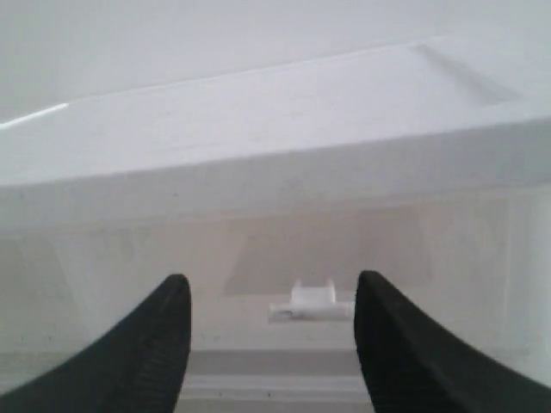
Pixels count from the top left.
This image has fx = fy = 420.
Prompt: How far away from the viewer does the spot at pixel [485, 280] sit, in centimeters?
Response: 15 centimeters

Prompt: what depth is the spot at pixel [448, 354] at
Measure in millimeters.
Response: 77 millimeters

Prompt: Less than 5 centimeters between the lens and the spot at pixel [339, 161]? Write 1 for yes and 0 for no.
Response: 0

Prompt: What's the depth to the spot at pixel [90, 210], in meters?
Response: 0.15 meters

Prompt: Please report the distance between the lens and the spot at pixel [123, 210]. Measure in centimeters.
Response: 14 centimeters

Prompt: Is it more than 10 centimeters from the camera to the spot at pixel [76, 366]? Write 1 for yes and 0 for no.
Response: 0

